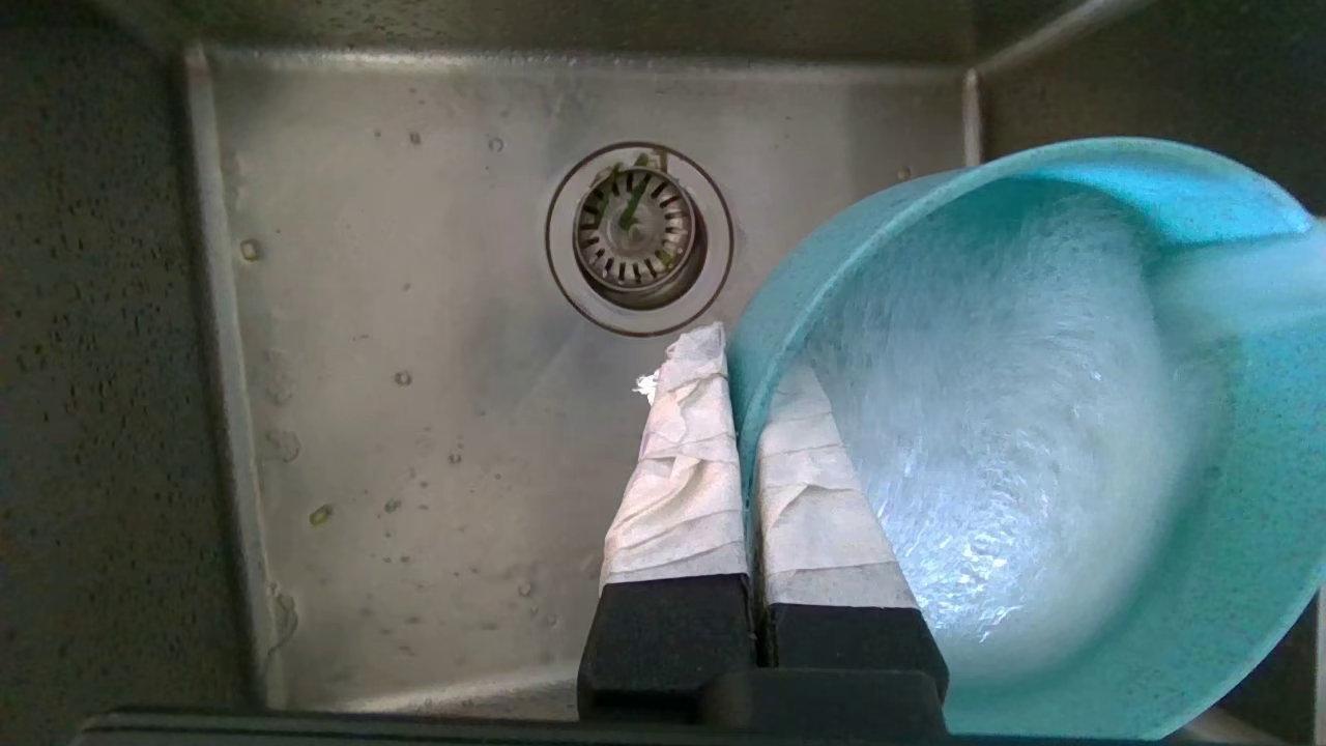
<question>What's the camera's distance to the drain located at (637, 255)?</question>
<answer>Approx. 405 mm.</answer>
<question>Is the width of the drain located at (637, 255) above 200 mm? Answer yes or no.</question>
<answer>No.</answer>
